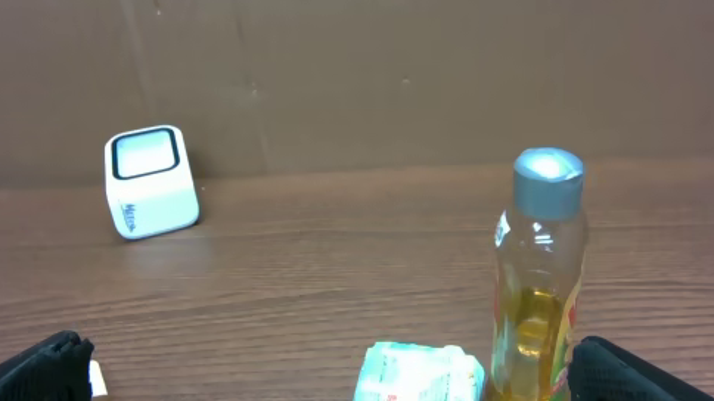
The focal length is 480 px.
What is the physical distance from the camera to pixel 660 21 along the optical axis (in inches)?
20.97

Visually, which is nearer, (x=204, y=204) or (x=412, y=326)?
(x=412, y=326)

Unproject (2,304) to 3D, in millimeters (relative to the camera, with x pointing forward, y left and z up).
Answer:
(435, 330, -97)

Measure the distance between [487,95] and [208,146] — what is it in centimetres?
37.2

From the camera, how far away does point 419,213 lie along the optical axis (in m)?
0.523

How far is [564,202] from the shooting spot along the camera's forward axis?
22.0 centimetres

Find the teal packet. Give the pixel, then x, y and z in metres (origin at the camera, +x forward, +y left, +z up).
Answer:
[419,392], at (0.276, -0.035, -0.109)

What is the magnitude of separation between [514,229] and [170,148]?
43.7cm

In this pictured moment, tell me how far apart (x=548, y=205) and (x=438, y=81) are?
0.388 meters

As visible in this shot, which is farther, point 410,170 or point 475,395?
point 410,170

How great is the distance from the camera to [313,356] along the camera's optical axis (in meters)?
0.349

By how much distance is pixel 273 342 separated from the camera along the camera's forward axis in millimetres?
364

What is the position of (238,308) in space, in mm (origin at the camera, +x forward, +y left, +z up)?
(403, 100, -91)

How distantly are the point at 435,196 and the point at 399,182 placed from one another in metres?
0.060

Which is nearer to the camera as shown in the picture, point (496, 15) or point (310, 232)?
point (310, 232)

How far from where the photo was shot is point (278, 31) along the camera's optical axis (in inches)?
22.35

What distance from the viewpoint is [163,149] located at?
0.549 m

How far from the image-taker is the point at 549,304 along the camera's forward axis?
240 mm
